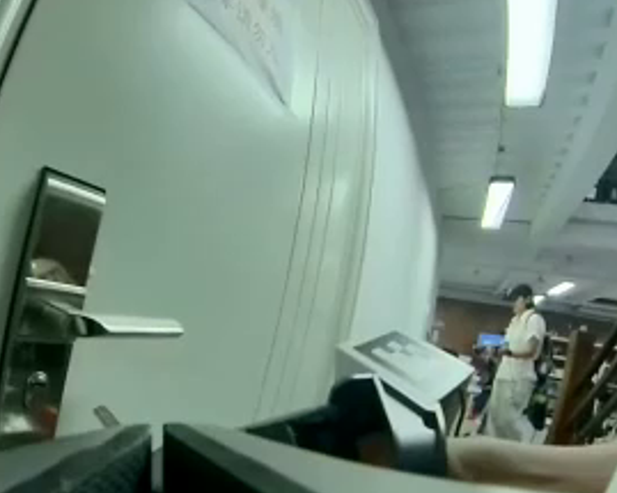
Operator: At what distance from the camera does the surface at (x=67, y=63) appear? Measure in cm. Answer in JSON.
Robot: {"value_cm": 23.9}
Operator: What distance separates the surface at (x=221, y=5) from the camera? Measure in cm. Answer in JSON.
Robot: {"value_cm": 43.8}
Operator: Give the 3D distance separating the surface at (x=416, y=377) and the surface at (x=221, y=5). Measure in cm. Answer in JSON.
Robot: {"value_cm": 50.7}
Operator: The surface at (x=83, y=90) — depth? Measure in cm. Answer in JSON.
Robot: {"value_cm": 25.8}
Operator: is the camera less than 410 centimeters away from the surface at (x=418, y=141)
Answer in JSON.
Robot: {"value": true}
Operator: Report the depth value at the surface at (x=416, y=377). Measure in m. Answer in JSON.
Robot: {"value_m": 0.198}
